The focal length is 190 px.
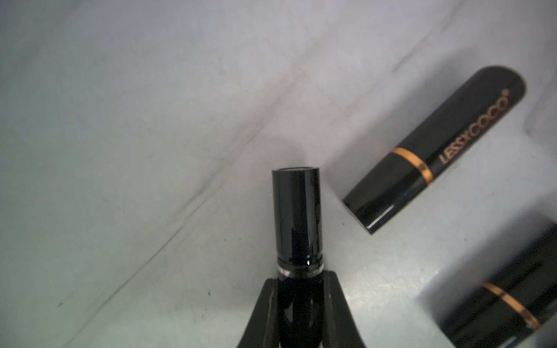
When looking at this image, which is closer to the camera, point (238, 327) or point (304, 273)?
point (304, 273)

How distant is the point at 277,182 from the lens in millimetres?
76

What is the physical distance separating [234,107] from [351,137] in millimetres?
54

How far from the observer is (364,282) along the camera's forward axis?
0.10 metres

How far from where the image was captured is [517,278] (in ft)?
0.29

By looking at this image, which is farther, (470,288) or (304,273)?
(470,288)

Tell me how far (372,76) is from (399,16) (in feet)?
0.08

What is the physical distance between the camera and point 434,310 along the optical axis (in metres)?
0.10

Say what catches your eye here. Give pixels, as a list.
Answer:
- glossy black lipstick [296, 217]

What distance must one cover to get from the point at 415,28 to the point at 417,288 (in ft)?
0.37

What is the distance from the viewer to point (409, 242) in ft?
0.31

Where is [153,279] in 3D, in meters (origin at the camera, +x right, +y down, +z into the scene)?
(-0.065, 0.048, 0.094)

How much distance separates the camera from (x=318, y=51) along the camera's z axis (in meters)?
0.08

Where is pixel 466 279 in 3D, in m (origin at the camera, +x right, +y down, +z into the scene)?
(0.088, 0.049, 0.097)

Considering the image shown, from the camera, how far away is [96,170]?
88 millimetres

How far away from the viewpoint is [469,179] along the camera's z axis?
0.09 m

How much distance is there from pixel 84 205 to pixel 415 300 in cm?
16.3
